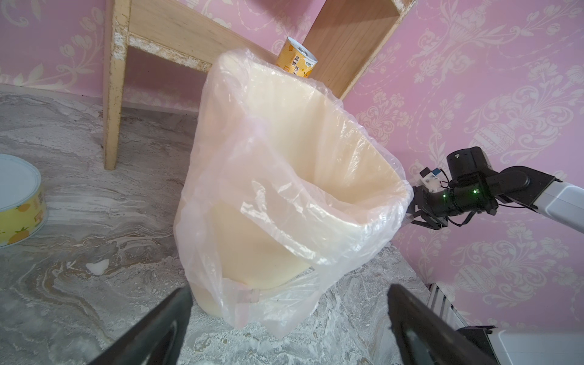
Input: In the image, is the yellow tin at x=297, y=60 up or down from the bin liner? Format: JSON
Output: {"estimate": "up"}
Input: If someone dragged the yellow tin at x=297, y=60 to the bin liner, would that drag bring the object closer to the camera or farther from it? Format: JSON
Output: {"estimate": "closer"}
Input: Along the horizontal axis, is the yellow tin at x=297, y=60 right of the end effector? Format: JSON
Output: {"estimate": true}
